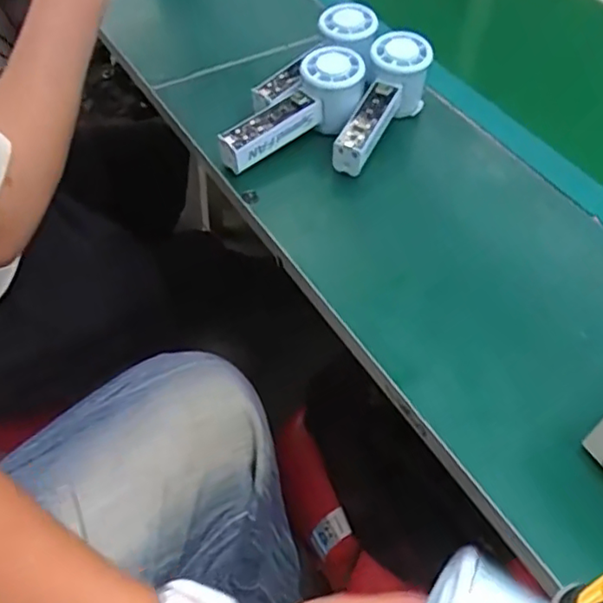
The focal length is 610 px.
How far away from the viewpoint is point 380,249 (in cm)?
59.7

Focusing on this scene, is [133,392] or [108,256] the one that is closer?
[133,392]

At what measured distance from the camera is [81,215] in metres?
0.737

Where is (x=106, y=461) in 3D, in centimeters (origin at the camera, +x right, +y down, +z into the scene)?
(-15.0, 12.3, 46.9)

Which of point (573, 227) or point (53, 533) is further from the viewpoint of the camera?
point (573, 227)

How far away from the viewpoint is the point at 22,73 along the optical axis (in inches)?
20.49

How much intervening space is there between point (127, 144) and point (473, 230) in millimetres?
510

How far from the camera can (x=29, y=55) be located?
20.29 inches

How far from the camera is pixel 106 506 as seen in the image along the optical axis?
461mm

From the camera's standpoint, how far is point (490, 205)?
1.996 ft

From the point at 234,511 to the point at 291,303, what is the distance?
44.4cm

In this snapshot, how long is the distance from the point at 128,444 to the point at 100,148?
19.02 inches

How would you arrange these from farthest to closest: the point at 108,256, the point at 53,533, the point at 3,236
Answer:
1. the point at 108,256
2. the point at 3,236
3. the point at 53,533

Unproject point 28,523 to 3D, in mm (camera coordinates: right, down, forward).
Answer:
(-149, 121, 332)

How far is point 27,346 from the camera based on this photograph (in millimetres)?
633

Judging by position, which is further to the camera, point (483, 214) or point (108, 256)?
point (108, 256)

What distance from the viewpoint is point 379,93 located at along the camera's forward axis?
0.577 m

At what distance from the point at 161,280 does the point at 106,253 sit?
0.099m

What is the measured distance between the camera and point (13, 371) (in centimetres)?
63.9

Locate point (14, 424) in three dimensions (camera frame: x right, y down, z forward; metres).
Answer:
(-0.308, 0.131, 0.655)

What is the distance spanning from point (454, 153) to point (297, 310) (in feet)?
1.302

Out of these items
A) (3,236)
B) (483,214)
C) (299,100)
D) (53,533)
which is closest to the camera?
(53,533)

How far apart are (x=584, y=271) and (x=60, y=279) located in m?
0.635
